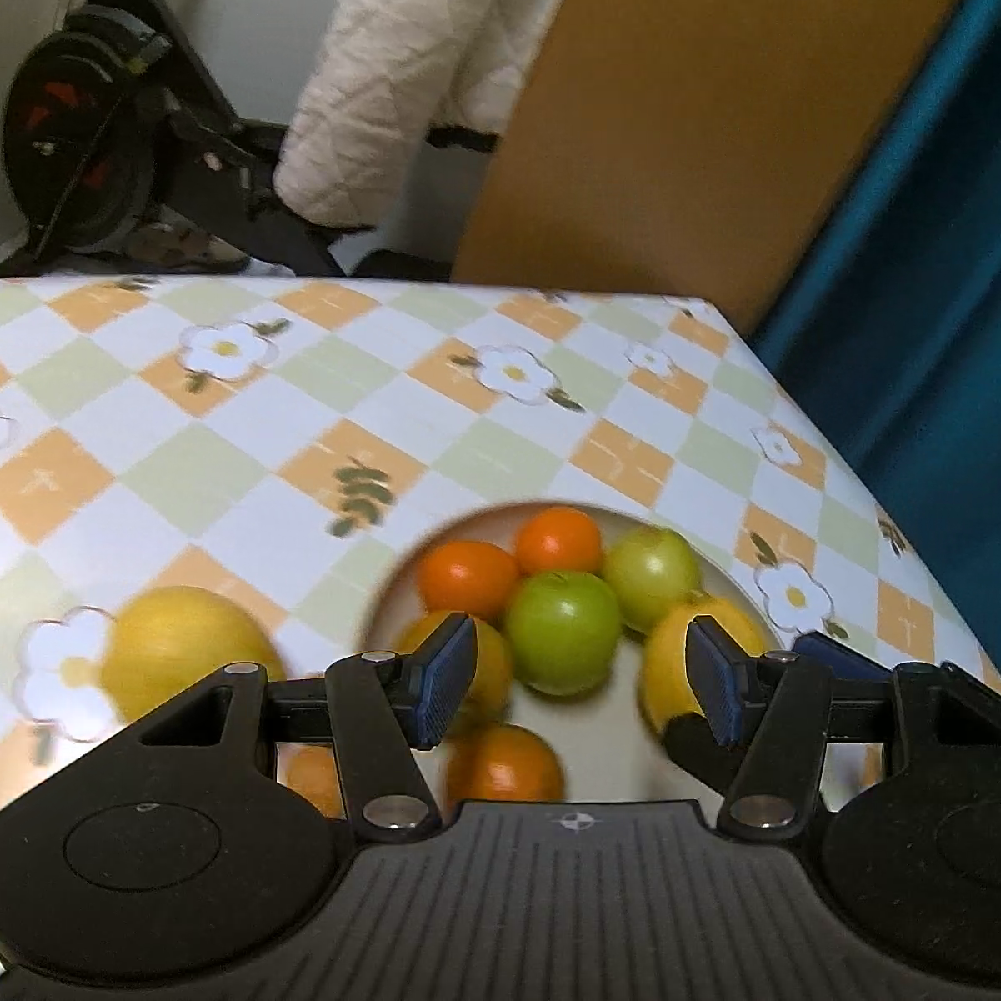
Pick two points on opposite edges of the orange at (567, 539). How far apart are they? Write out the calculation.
Real size: about 3.7 cm
Edges: (516, 541), (601, 538)
Size in the image = sqrt((601 - 516)^2 + (541 - 538)^2) = 85 px
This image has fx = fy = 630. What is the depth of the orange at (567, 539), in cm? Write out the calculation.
Depth = focal length * real size / size in the image = 630 * 3.7 / 85 = 27.4 cm
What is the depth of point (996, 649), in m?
0.433
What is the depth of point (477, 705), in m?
0.196
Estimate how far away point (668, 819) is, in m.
0.061
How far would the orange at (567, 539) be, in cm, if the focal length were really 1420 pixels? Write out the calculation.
Depth = focal length * real size / size in the image = 1420 * 3.7 / 85 = 61.8 cm
